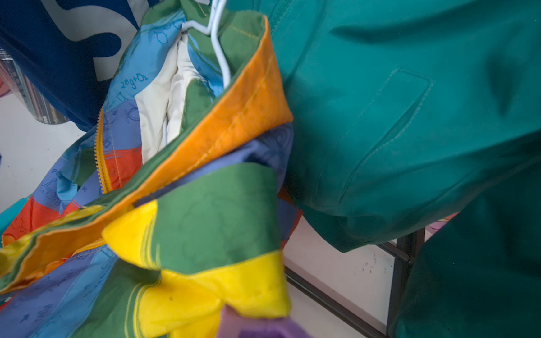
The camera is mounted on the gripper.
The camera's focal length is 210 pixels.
**Question:** How far do you reckon point (138, 6) is from point (138, 11), in millimetres?
**Answer:** 5

**Question:** How much farther from the viewer is point (12, 95) than point (176, 45), in millimetres?
**Answer:** 238

**Question:** What's the depth of point (138, 11) in this frame, in millimetres?
**Answer:** 224

**Question:** Order point (133, 186) and point (138, 6) by distance to the camera: which is closest?
**Answer:** point (133, 186)

**Question:** How far off is point (245, 165) from whoever took this picture, in millimetres?
**Answer:** 72

